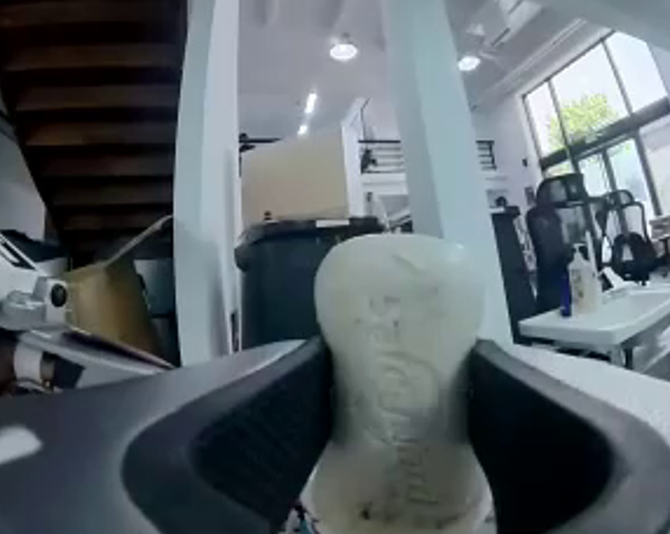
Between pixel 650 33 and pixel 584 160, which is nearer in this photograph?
pixel 650 33

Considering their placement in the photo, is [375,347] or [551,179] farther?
[551,179]

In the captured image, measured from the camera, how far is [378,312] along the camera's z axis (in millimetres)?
95

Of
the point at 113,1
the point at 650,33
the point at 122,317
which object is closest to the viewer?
the point at 122,317

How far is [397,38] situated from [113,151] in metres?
2.099

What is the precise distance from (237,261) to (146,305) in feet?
1.272

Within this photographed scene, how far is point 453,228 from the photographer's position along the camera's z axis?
3.652 ft

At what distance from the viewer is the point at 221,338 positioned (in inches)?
53.29

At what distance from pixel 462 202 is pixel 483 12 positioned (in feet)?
17.446

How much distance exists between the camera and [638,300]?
1217mm

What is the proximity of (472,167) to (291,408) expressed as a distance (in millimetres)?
1217

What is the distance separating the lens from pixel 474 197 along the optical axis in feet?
3.728

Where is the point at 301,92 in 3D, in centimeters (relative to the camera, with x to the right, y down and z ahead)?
(-59.5, -263.4, 502.0)

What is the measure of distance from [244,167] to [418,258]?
297.2 cm

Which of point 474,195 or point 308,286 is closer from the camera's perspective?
point 474,195

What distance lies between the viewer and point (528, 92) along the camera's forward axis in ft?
18.811

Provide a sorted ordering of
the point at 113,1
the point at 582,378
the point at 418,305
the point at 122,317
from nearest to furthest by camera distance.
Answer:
the point at 582,378
the point at 418,305
the point at 122,317
the point at 113,1

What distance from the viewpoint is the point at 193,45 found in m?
1.173

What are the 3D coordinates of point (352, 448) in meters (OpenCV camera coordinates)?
(0.004, 0.056, 0.108)

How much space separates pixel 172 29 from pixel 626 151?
618.4 centimetres

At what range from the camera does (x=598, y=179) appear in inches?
192.58

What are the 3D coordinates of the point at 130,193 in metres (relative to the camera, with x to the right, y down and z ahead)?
(-1.520, -0.472, 2.470)

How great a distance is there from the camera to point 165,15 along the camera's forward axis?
60.95 inches
